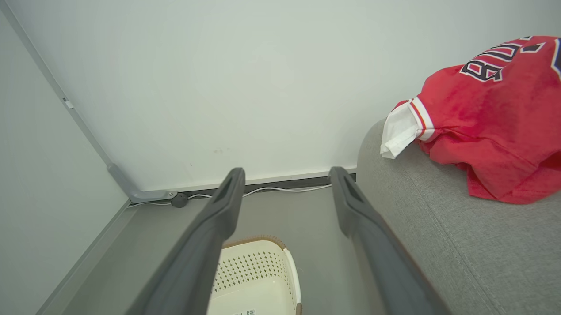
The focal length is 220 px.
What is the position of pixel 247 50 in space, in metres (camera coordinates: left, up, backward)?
(0.083, 0.273, -0.550)

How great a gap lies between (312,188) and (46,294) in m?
0.782

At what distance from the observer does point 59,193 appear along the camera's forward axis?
1.915ft

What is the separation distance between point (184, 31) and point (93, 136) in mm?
478

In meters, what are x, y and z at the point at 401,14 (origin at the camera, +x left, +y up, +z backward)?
(-0.276, 0.325, -0.484)

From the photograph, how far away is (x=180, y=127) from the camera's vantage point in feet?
2.237

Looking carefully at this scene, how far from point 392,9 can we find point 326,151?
0.397 meters

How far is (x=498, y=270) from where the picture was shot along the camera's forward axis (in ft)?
0.612

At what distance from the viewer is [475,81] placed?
10.21 inches

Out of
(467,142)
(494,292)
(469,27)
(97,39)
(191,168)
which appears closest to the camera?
(494,292)

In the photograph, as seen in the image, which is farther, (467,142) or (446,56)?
(446,56)

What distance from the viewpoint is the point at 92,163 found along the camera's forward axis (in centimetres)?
68.7

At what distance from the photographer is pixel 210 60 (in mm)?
569

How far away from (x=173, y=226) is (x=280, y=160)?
430mm

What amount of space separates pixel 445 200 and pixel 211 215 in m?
0.287

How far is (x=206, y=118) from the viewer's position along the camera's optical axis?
26.06 inches

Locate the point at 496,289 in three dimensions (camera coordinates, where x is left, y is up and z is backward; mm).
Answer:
(-187, -114, -179)

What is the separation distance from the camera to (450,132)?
0.263 meters

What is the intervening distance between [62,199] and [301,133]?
0.705 metres

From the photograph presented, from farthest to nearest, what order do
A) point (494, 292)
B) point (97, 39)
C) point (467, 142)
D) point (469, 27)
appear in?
1. point (97, 39)
2. point (469, 27)
3. point (467, 142)
4. point (494, 292)

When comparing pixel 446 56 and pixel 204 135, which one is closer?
pixel 446 56

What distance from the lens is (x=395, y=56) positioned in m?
0.537

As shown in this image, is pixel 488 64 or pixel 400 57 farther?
pixel 400 57
